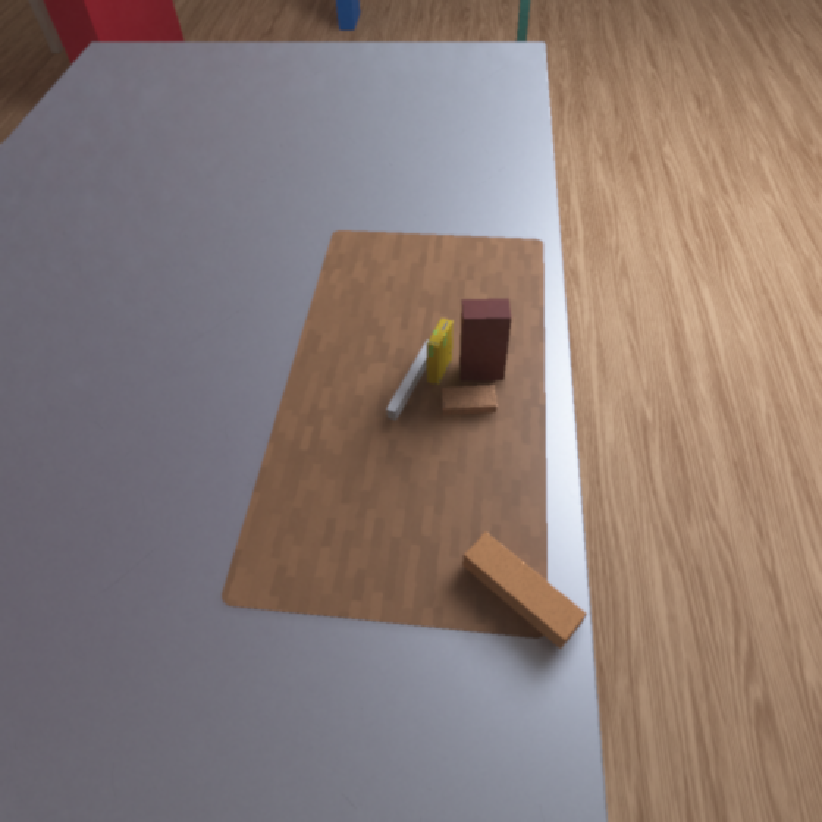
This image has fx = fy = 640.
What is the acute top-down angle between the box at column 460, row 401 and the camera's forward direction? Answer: 89°
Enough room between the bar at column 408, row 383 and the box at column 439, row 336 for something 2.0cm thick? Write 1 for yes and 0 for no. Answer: 0
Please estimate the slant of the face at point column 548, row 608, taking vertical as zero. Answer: 90°
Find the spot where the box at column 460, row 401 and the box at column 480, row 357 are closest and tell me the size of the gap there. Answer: 1.6cm
